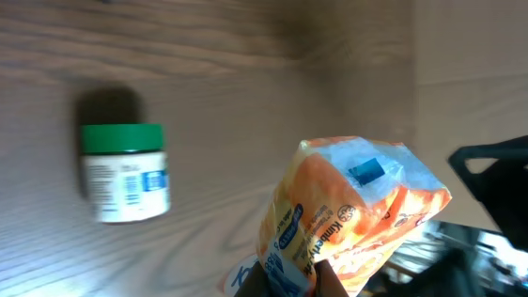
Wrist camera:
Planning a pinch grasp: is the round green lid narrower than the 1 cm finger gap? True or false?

false

